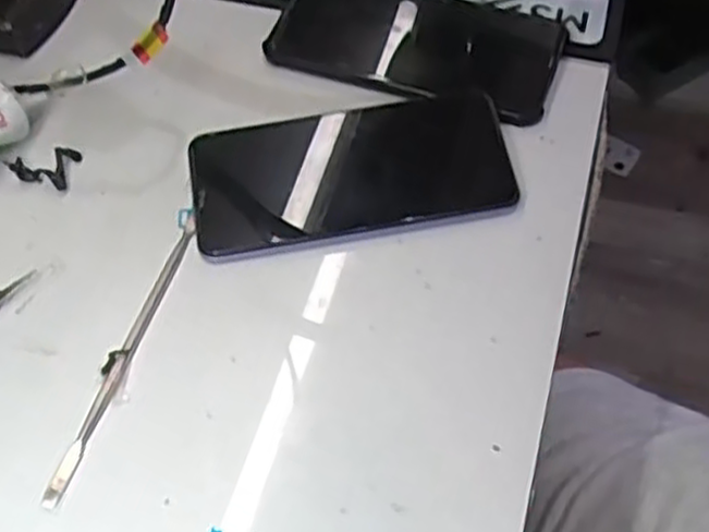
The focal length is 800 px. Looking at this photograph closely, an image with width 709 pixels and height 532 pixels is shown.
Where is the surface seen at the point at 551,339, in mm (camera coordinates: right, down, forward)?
(92, 34, 371)

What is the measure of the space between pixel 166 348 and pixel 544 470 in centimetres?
28.8

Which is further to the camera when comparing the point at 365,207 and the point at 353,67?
the point at 353,67

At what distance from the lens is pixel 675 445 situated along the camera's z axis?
0.506m

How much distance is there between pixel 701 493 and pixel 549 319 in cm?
18.5

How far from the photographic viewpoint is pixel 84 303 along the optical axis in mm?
390

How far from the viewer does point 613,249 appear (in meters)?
1.311

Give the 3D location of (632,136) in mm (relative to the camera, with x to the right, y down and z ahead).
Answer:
(512, -238, 1468)

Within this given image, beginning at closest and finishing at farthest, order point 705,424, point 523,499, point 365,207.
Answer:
1. point 523,499
2. point 365,207
3. point 705,424

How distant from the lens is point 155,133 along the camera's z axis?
453mm

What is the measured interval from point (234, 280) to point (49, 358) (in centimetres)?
9.3

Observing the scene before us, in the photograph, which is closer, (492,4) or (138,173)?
(138,173)

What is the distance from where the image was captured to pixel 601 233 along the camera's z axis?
1330mm

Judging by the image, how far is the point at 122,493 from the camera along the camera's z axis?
337 mm

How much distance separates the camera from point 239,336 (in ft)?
1.238

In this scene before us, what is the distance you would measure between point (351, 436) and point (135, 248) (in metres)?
0.150

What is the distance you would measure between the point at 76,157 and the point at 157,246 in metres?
0.079

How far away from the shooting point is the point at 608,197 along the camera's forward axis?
1.373m

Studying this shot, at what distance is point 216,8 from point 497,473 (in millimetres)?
340

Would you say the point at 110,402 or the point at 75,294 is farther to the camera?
the point at 75,294

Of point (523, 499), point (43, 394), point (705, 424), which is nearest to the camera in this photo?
point (523, 499)

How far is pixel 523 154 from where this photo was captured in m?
0.425

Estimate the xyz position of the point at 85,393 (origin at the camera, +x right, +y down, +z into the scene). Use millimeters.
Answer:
(-121, 57, 362)
